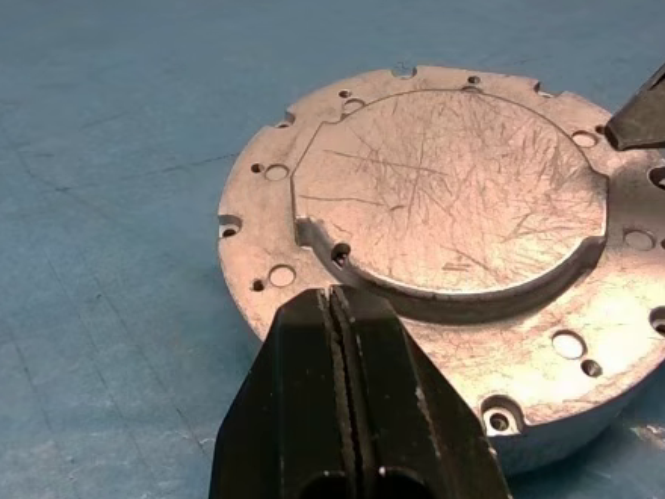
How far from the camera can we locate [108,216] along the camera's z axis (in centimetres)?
18.4

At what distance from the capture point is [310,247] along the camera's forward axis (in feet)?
0.401

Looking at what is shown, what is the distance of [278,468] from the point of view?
62 millimetres

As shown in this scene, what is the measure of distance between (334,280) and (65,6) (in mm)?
279

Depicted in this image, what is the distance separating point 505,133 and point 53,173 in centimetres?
14.9

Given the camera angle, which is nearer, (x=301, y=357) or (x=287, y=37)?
(x=301, y=357)

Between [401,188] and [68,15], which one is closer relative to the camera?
[401,188]

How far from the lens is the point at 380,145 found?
5.30 inches

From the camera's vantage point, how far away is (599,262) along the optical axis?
0.396ft

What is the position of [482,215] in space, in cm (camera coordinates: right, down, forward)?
(3.0, -0.7, 12.2)

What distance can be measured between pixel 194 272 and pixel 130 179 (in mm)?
53

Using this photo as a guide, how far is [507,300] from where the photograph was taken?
0.365 ft

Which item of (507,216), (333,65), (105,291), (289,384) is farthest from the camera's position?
(333,65)

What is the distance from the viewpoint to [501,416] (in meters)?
0.103

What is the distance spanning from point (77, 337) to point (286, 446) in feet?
0.337

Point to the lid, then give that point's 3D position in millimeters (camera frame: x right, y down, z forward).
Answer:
(454,183), at (25, -14, 127)

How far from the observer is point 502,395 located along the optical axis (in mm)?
103

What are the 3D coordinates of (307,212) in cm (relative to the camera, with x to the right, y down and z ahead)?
(-0.5, -0.8, 12.2)
